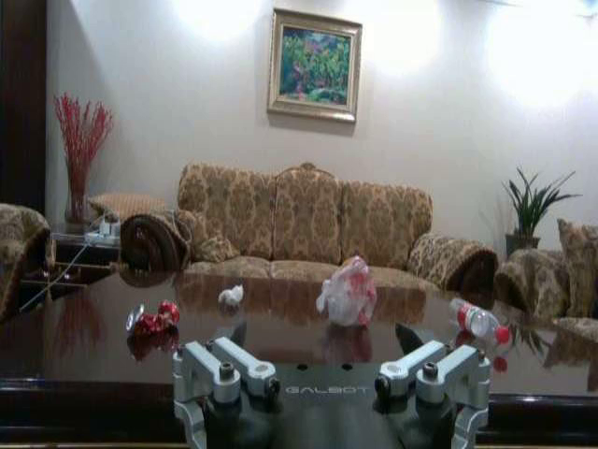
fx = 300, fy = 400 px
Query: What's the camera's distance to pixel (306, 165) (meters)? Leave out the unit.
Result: 2.606
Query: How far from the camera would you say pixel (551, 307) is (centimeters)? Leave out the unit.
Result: 155.2
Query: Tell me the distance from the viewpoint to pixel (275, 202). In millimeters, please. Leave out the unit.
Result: 2398
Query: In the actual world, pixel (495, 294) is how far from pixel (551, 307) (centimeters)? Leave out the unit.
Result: 29.4
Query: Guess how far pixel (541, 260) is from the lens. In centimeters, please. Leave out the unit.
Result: 164.6
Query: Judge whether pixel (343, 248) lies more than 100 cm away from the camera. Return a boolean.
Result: true
